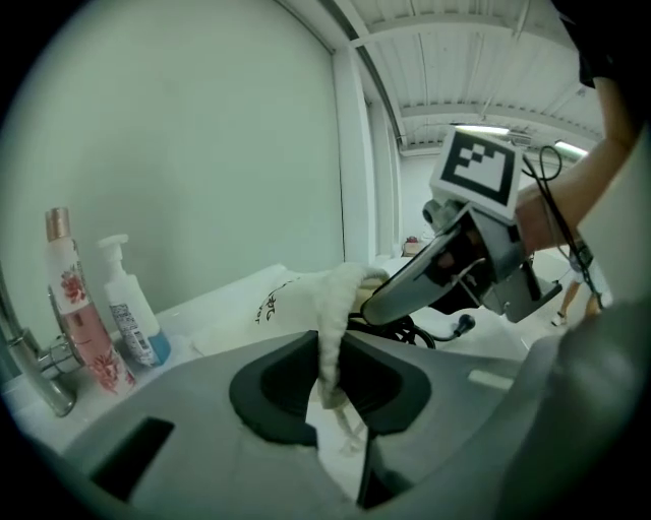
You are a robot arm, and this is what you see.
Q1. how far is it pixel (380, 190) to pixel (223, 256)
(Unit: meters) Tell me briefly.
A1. The distance separating pixel (380, 190) and pixel (223, 256) is roughly 1.935 m.

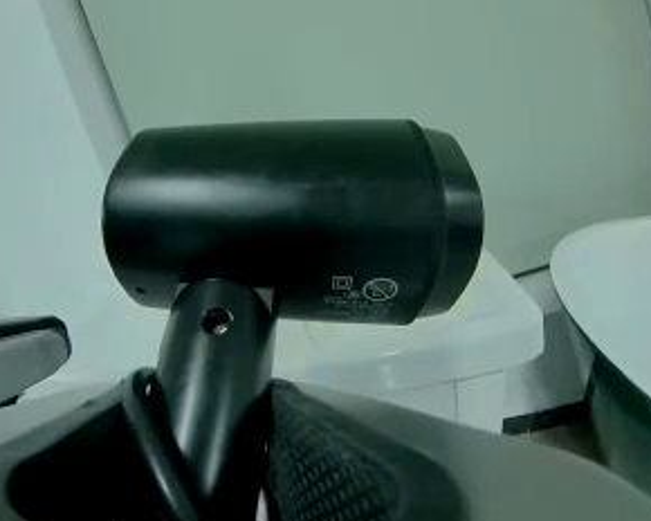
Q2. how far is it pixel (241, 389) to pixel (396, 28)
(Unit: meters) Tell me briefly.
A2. The distance separating pixel (241, 389) and pixel (396, 28) is roughly 0.874 m.

